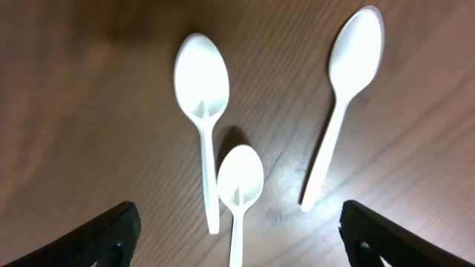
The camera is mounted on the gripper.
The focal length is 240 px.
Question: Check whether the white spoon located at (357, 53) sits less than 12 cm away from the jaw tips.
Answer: No

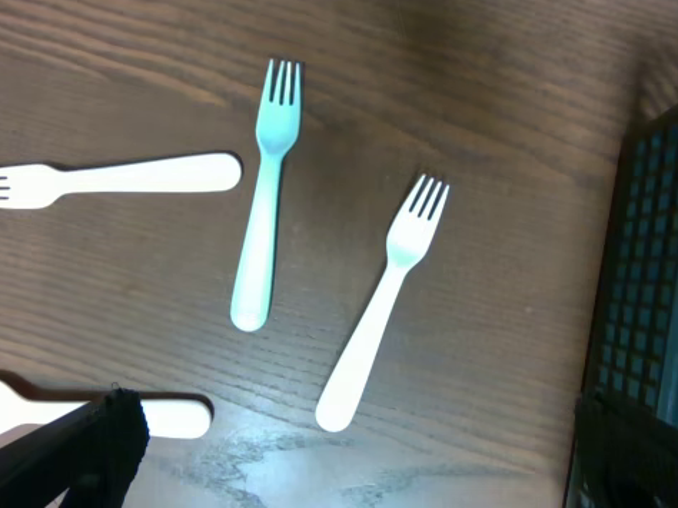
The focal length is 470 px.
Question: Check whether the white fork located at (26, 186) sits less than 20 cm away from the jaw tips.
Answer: No

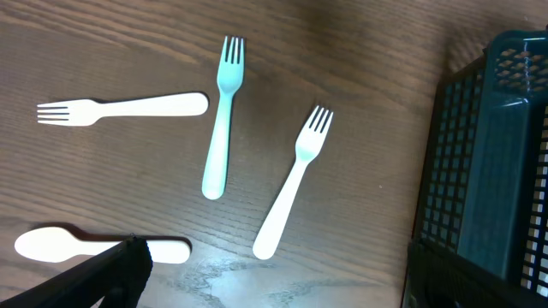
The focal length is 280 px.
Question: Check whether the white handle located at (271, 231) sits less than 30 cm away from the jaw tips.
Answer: Yes

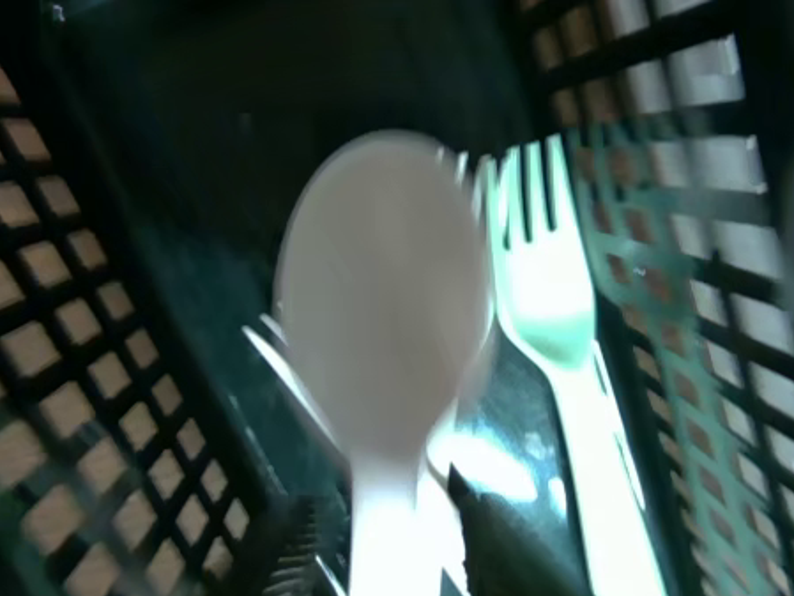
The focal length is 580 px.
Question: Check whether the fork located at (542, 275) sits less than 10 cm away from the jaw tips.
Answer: Yes

